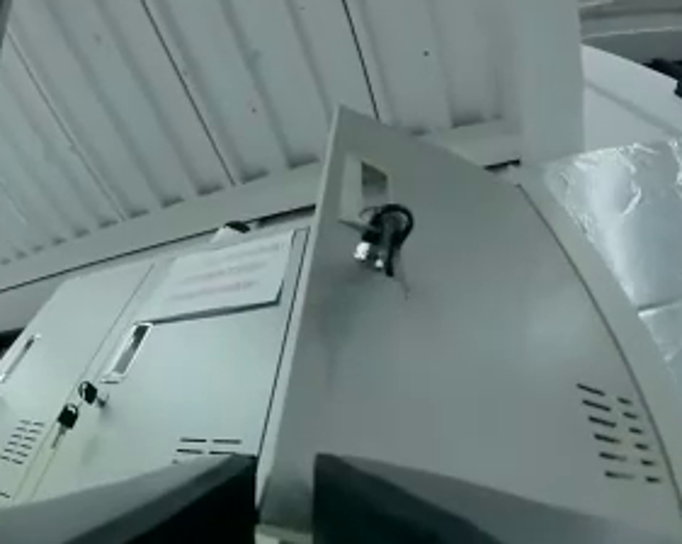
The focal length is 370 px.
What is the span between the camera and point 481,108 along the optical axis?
144.1 cm

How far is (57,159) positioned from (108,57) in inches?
27.49

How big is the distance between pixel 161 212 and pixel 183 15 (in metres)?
0.983

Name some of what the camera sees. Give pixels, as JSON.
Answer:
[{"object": "small dark key", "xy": [382, 239]}]

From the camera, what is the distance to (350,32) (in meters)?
1.275

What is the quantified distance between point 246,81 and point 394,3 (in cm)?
66.1

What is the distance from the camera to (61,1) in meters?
1.088

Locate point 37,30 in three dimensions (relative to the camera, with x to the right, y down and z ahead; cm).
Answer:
(-134.4, -113.9, 114.7)

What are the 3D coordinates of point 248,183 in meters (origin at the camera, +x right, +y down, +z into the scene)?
(-0.437, -0.430, 1.691)

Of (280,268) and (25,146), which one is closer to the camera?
(280,268)

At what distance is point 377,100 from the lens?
1.446 metres

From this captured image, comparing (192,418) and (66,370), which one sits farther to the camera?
(66,370)

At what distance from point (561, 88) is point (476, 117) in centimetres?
40.2

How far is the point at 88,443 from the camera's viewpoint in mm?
314

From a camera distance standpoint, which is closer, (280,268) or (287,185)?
(280,268)

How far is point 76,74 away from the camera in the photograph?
1.310m

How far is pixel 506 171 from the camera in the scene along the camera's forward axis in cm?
137.4

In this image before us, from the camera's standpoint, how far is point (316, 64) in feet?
4.448
